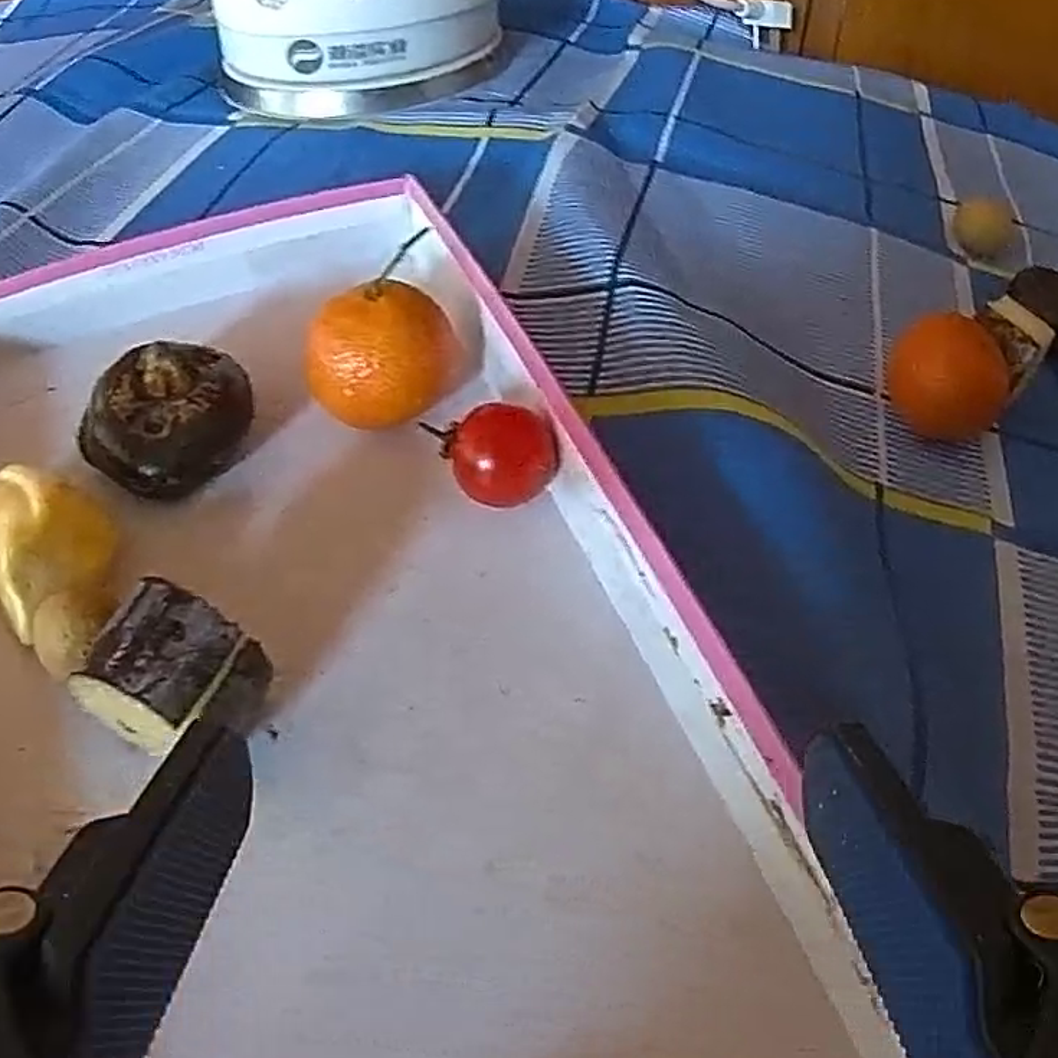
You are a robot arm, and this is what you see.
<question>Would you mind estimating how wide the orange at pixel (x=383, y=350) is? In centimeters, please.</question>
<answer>4.1</answer>
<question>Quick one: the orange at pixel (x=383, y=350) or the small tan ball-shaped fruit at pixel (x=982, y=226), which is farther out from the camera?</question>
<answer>small tan ball-shaped fruit</answer>
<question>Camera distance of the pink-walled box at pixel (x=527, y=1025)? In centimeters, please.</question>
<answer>14.3</answer>
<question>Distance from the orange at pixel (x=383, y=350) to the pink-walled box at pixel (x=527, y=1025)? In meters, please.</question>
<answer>0.162</answer>
